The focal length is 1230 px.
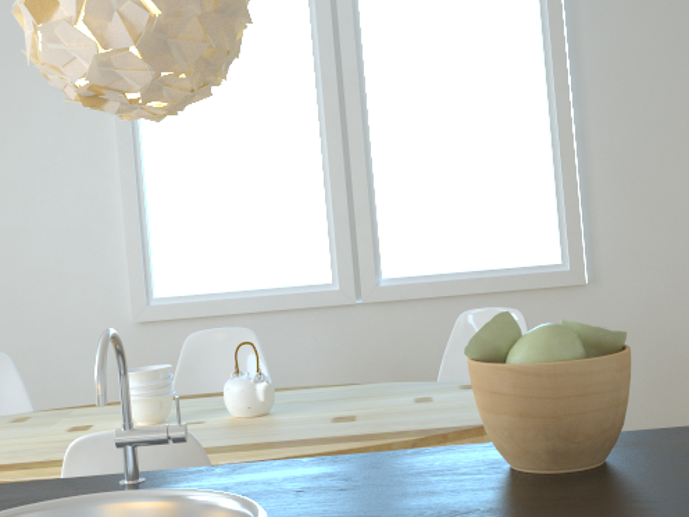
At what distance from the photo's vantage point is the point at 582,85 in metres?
5.07

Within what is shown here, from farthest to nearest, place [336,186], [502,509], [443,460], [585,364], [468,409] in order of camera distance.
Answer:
[336,186]
[468,409]
[443,460]
[585,364]
[502,509]

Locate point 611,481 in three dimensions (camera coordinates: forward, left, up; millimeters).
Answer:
(1447, -313, -260)

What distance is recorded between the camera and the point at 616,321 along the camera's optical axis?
5112 millimetres

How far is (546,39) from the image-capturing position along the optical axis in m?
5.04

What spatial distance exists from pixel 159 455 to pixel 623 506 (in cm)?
130

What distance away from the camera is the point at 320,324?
5137 mm

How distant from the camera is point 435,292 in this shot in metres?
5.07

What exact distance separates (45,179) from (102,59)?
2.12m

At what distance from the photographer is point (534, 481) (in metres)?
1.48

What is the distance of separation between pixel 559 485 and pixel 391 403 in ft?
6.88

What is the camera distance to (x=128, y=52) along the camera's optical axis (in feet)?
10.2

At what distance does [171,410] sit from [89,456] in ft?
4.36

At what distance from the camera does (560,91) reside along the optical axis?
198 inches

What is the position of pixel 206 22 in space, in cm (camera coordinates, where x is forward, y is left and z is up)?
(319, 36, 61)

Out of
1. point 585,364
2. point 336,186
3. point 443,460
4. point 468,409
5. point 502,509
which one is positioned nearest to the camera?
point 502,509

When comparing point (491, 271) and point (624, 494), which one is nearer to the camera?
point (624, 494)

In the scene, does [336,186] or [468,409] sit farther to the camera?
[336,186]

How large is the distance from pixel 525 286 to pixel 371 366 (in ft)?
2.36

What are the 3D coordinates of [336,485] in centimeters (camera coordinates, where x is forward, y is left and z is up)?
(155, 1, -28)

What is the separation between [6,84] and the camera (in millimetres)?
5118

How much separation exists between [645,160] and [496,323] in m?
3.73

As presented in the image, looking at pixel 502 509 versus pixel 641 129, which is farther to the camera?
pixel 641 129
